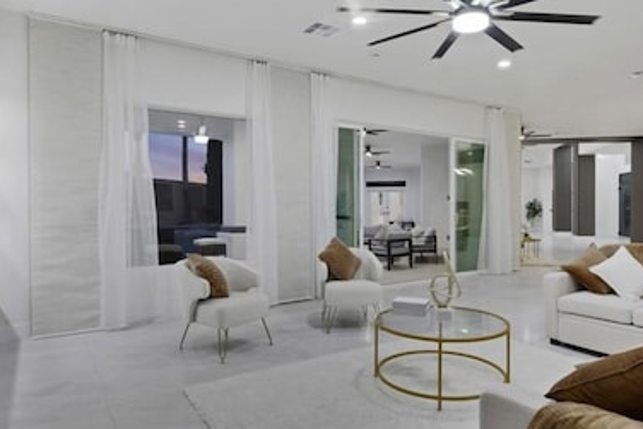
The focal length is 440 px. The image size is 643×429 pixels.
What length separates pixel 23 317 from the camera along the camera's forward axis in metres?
4.12

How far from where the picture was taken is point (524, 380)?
2.97 m

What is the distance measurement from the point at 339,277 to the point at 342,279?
40 millimetres

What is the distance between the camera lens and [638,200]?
1025 centimetres

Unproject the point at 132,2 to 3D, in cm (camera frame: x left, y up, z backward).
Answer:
(158, 180, -382)

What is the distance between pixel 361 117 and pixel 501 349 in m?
3.72

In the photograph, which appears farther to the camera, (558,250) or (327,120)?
(558,250)

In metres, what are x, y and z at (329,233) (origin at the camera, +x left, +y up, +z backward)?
(-0.13, -0.23, -5.55)

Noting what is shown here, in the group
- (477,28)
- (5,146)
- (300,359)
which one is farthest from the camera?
(5,146)

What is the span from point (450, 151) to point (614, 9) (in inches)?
143

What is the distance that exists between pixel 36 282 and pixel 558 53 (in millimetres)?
5793

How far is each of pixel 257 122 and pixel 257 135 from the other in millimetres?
160

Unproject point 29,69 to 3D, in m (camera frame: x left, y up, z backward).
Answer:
(2.60, 1.32, -4.14)

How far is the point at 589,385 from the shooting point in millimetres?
1231

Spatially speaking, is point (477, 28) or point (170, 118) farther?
point (170, 118)

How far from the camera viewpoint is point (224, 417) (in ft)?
8.32

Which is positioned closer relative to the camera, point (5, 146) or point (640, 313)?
point (640, 313)

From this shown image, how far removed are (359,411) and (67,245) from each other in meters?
3.21

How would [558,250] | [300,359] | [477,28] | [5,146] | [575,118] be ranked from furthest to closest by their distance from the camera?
[558,250] → [575,118] → [5,146] → [300,359] → [477,28]

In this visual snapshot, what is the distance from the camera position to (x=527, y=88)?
6.20 meters

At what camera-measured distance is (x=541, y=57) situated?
4.85 m

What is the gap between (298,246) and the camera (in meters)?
5.49

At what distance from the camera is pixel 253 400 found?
2.74 m
